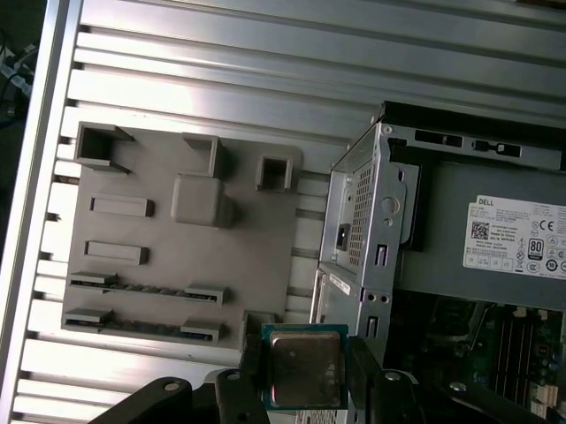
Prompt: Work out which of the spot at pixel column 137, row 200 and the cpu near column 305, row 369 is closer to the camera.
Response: the cpu near column 305, row 369

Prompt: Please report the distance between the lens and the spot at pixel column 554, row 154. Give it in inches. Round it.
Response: It's 8 inches away.

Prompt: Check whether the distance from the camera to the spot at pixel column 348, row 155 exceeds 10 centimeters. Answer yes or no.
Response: yes

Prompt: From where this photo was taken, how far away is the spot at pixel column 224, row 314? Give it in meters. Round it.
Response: About 0.34 meters from the camera.

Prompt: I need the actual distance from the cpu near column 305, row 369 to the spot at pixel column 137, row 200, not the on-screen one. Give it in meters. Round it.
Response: I'd say 0.25 meters.

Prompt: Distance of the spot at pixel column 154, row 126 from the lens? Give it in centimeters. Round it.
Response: The depth is 36 centimeters.

